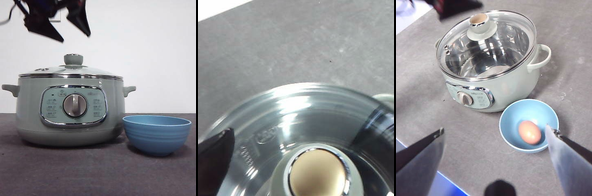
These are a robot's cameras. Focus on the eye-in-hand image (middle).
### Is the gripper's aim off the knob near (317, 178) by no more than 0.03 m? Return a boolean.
False

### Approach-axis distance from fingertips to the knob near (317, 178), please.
3.0 cm.

